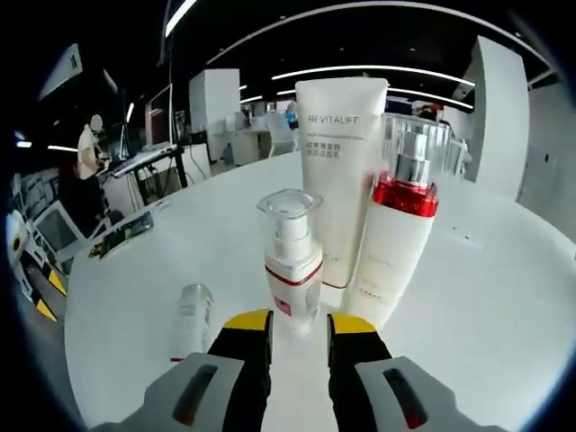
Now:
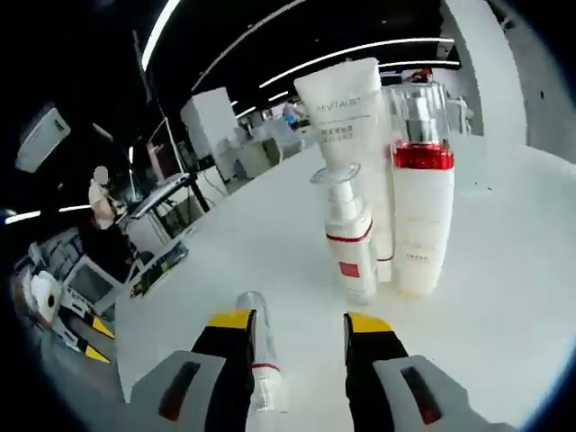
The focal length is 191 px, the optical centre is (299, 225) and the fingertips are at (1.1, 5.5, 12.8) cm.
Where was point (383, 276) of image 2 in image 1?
[334, 302]
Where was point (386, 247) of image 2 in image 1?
[342, 276]
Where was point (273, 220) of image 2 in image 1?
[241, 216]
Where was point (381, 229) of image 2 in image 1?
[340, 258]
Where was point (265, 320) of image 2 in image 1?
[205, 317]
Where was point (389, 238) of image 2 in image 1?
[347, 269]
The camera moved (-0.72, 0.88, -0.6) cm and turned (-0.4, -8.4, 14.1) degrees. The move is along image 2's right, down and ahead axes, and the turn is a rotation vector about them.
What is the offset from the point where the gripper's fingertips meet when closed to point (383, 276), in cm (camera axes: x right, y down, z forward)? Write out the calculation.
Match in image 1: (334, 302)
Lens distortion: small
Corrected for the turn = (334, 302) rotated by (0.4, 8.4, -14.1) degrees = (382, 289)
Disparity in y = 289 − 276 = 13 px
Pixels from centre = 289 − 225 = 64 px
Depth = (focal length × move down − pixels from centre × move ahead) / disparity = (191 × 0.88 − 64 × (-0.6)) / 13 = (168.08 − (-38.4)) / 13 = 206.48 / 13 = 15.9 cm
Right of the camera ≈ 7.7 cm
Down from the camera ≈ 4.7 cm
Offset = (right, down, depth) − fingertips = (7.7, 4.7, 15.9) − (1.1, 5.5, 12.8) = (6.6, -0.8, 3.1) cm
Would closing now pinch that exact spot? no
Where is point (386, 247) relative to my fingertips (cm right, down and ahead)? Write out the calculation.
Match in image 1: (342, 276)
Lens distortion: small
Corrected for the turn = (342, 276) rotated by (0.4, 8.4, -14.1) degrees = (384, 261)
Disparity in y = 261 − 247 = 14 px
Pixels from centre = 261 − 225 = 36 px
Depth = (focal length × move down − pixels from centre × move ahead) / disparity = (191 × 0.88 − 36 × (-0.6)) / 14 = (168.08 − (-21.6)) / 14 = 189.68 / 14 = 13.5 cm
Right of the camera ≈ 6.7 cm
Down from the camera ≈ 1.7 cm
Offset = (right, down, depth) − fingertips = (6.7, 1.7, 13.5) − (1.1, 5.5, 12.8) = (5.6, -3.8, 0.7) cm
Would closing now pinch that exact spot? no
